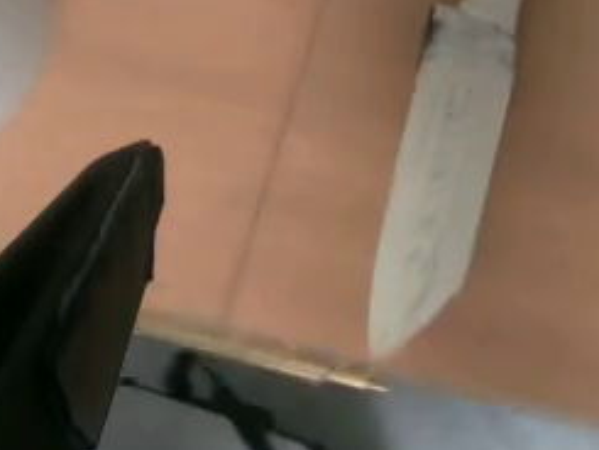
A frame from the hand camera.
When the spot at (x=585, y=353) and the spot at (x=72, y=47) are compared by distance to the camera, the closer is the spot at (x=585, y=353).
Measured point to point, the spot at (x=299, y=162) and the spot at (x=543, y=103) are 0.12 metres apart.
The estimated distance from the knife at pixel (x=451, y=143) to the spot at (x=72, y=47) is 0.20 metres.
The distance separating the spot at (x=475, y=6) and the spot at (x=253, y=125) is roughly 0.12 metres.
